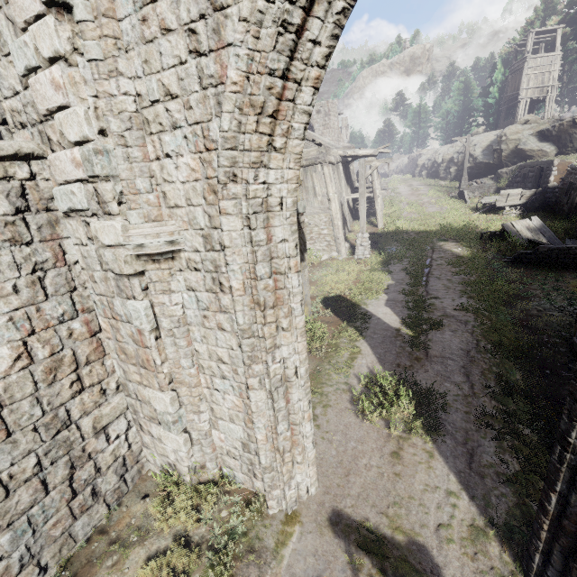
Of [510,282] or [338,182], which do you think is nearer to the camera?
[510,282]

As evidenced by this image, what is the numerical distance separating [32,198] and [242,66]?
3.55m

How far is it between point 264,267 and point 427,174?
4833 centimetres

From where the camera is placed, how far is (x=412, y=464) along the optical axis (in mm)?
5301

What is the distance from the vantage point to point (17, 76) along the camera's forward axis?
149 inches

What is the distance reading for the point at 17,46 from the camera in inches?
139

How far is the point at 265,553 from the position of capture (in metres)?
4.44

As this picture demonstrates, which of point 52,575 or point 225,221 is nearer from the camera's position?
point 225,221

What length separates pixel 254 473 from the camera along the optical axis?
5.18 metres

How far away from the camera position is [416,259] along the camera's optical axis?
13.8 m

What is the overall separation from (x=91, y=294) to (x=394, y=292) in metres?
9.69

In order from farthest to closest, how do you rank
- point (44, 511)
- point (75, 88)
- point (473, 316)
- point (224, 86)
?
point (473, 316), point (44, 511), point (75, 88), point (224, 86)

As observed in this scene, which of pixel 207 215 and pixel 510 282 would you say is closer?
pixel 207 215

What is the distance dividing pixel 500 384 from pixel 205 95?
7.92m

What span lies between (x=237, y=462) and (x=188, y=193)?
4.69 meters

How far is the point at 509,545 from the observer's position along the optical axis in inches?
161

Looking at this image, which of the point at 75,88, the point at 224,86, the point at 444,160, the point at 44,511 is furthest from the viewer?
the point at 444,160

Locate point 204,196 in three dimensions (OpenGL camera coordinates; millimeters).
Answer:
(-1060, 1150, -3627)

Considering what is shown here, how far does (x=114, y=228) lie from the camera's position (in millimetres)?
3859

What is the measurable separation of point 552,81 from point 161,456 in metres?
46.3

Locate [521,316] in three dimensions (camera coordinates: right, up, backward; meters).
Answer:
(7.13, -0.87, -8.82)

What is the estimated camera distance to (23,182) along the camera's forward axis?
13.0ft

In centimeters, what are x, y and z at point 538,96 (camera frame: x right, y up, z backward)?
(2665, 2041, -3073)
